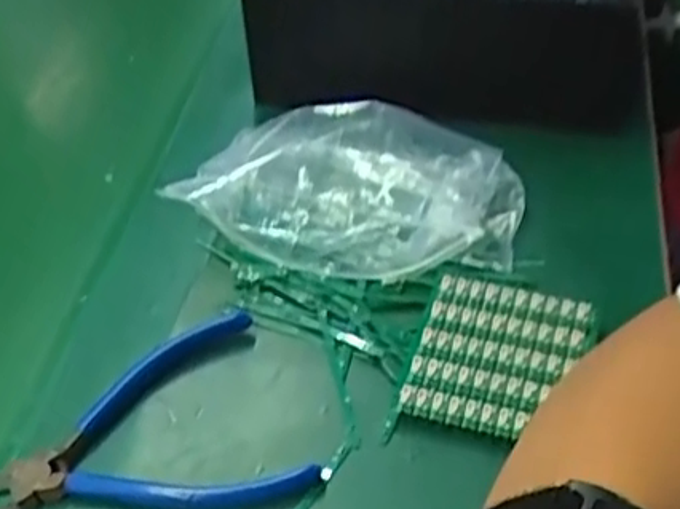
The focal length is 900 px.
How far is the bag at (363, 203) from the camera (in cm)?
47.0
